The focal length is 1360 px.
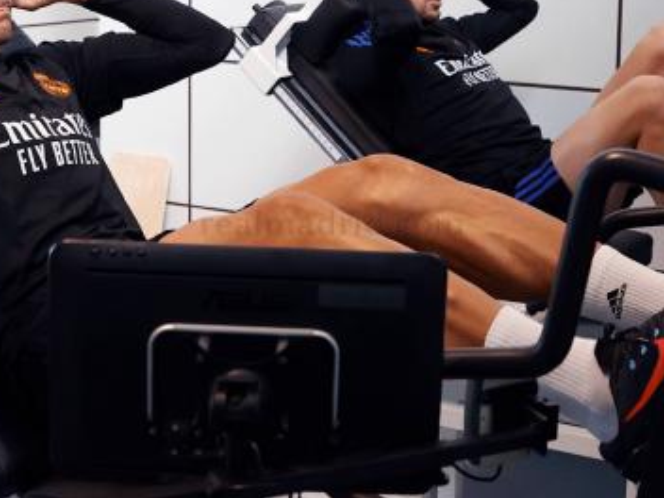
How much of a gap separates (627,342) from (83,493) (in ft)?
2.24

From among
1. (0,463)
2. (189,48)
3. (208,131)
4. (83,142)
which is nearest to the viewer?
(0,463)

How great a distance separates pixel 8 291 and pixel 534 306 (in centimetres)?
106

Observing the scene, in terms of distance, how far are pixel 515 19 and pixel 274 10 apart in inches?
32.7

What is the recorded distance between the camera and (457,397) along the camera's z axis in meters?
3.21

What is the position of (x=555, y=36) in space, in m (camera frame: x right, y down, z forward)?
(0.67, -0.63, 4.05)

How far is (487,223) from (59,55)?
3.66 ft

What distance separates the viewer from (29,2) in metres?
2.94

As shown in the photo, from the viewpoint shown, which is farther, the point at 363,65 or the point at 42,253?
the point at 363,65

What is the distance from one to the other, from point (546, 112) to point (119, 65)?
160cm

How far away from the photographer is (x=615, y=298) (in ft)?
6.96

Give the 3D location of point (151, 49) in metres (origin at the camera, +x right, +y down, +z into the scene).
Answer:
(-0.41, -0.45, 3.05)

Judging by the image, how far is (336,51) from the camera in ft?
11.5

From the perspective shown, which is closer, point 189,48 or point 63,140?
point 63,140

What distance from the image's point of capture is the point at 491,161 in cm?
344

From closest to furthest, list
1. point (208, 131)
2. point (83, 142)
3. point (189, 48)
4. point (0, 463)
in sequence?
point (0, 463), point (83, 142), point (189, 48), point (208, 131)

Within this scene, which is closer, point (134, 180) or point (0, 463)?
point (0, 463)

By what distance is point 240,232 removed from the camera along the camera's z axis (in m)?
2.34

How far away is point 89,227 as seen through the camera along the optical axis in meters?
2.49

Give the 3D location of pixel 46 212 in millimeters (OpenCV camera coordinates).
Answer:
(-511, -66, 2427)

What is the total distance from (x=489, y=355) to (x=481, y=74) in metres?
2.21

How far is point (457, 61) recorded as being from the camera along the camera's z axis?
3626 mm

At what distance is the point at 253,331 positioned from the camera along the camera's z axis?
4.55 feet
